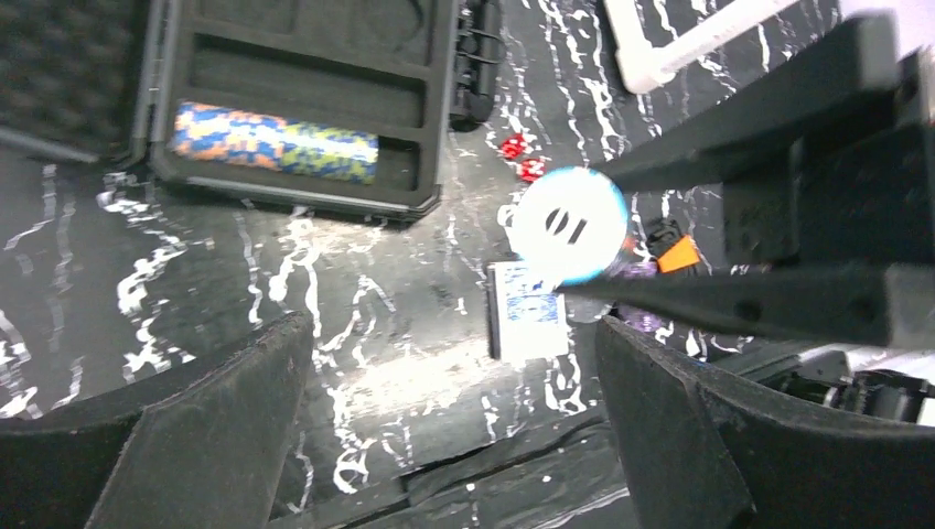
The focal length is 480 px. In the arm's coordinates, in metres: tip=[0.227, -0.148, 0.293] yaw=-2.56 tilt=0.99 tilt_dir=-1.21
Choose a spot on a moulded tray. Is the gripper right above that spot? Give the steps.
Moulded tray: pixel (332, 63)
Going straight down, the gripper lands at: (354, 313)
Gap right in the picture ≈ -0.026 m
Gap up in the picture ≈ 0.195 m
Picture right, in the arm's axes = (cos(yaw), sin(yaw)) = (cos(-2.56), sin(-2.56)) = (-0.836, -0.549)
Picture up, in the arm's axes = (-sin(yaw), cos(yaw)) = (0.549, -0.836)
Move = gap right * picture right + gap up * picture up = -0.026 * (-0.836, -0.549) + 0.195 * (0.549, -0.836) = (0.129, -0.149) m
Target = tip + move = (0.227, -0.148) + (0.129, -0.149) = (0.356, -0.297) m
Distance to move = sqrt(0.129^2 + (-0.149)^2) = 0.197 m
Lined up (within 0.02 m)? 0.197 >= 0.02, so no
